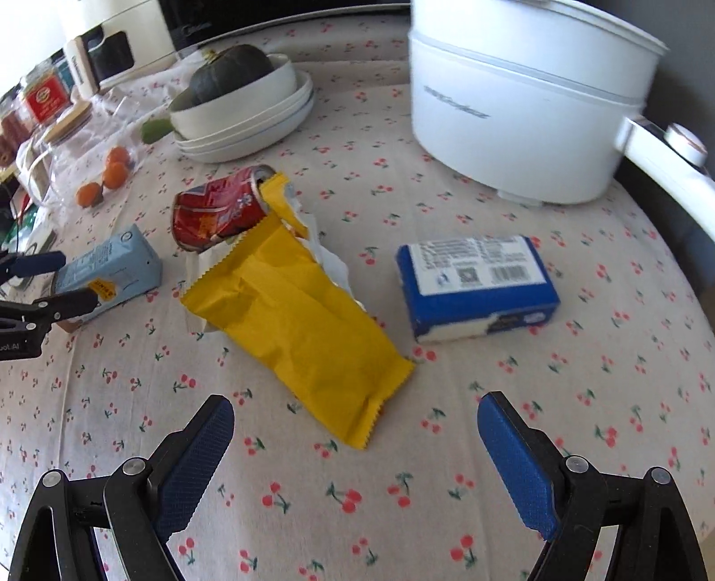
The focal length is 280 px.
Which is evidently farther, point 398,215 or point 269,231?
point 398,215

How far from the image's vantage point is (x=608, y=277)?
192 mm

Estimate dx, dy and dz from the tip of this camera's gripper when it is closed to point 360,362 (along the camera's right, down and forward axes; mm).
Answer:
(0, -6, 27)

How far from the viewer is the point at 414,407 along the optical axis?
0.16 metres

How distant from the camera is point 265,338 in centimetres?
15.3

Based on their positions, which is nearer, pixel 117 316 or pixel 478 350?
pixel 478 350

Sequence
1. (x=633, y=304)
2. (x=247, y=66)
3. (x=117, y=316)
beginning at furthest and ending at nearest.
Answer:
(x=247, y=66) → (x=117, y=316) → (x=633, y=304)

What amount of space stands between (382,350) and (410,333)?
0.099ft

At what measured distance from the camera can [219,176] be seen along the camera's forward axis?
305mm

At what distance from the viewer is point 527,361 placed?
16.6cm

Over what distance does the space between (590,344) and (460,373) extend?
95 mm

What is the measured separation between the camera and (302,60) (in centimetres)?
33.4

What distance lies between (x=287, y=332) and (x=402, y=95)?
36.4cm

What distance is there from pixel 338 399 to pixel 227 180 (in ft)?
0.60

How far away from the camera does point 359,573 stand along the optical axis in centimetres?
11.2

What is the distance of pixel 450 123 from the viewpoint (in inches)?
8.61

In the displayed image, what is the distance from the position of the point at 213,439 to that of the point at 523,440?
0.09 metres

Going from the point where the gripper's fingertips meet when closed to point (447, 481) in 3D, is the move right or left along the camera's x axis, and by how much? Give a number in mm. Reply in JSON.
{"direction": "right", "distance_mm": 43}

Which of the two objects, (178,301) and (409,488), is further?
(178,301)

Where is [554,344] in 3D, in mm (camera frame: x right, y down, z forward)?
(121, 27, 170)

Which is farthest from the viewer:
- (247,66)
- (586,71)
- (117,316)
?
(247,66)

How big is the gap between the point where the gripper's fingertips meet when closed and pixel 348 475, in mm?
53

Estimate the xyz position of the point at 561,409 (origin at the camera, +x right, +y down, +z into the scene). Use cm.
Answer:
(11.6, 6.2, 14.7)

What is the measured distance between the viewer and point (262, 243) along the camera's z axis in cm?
16.0

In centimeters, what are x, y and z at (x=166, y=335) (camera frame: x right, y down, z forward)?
(-14.0, 2.6, 20.4)

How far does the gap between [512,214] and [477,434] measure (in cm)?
17.5

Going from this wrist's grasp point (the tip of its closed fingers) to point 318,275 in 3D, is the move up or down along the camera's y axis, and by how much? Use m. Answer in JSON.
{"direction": "up", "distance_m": 0.049}
